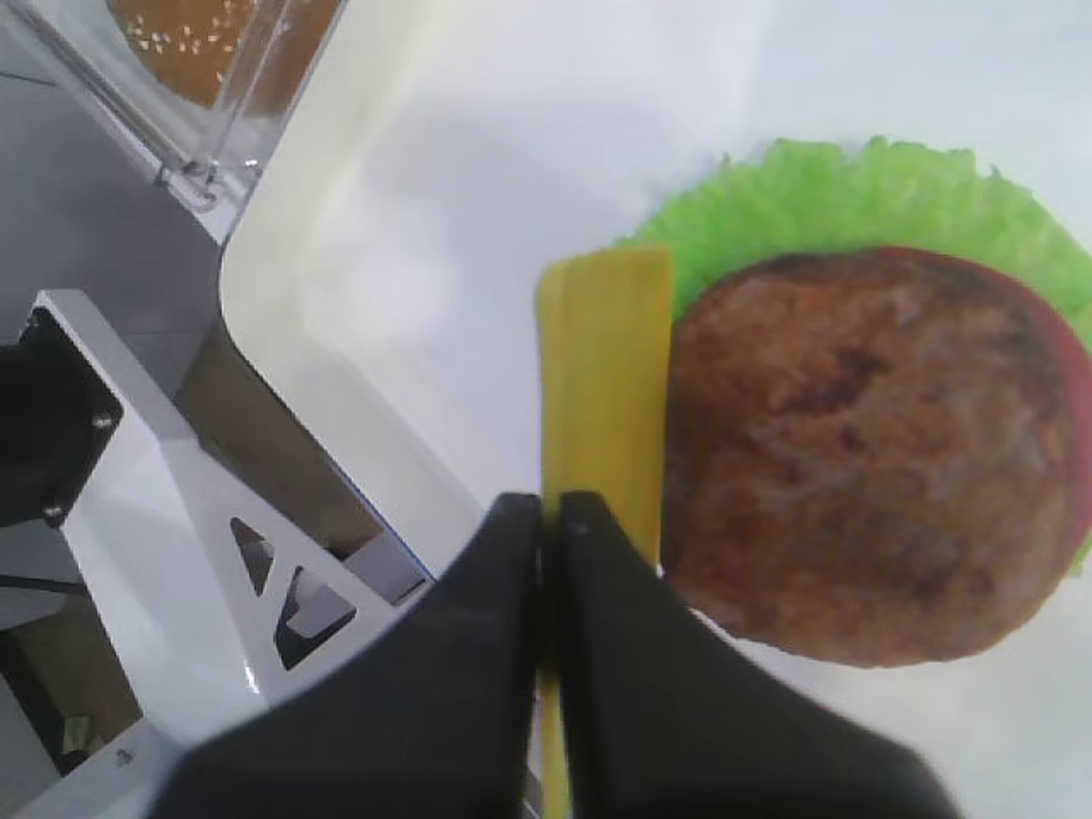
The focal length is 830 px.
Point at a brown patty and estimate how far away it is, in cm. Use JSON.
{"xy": [871, 504], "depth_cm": 16.9}
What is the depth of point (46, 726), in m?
2.033
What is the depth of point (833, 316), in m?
0.166
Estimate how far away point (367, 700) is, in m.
0.065
